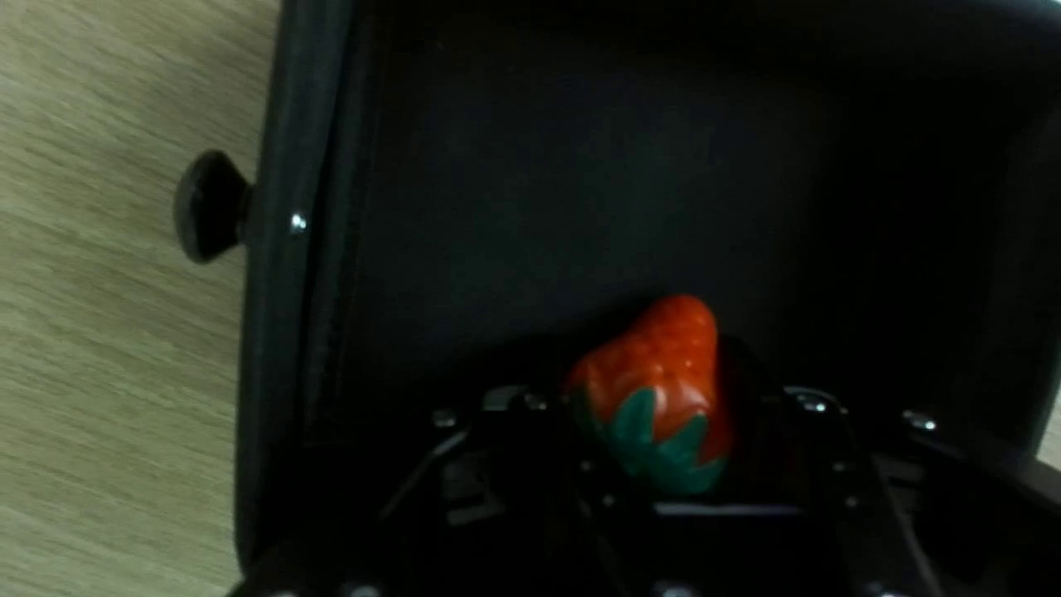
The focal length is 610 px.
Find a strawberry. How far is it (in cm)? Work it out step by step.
Pixel: (642, 382)
Edge pixels: (621, 335), (722, 467)
Apparent span = √((722 - 621)² + (467 - 335)²) = 166 px
Actual span ≈ 3.8 cm
Depth = focal length × actual span / apparent span = 610 × 3.8 / 166 = 14.0 cm
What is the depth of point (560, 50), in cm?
16.4
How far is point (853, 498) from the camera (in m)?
0.090
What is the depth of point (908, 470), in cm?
11.5
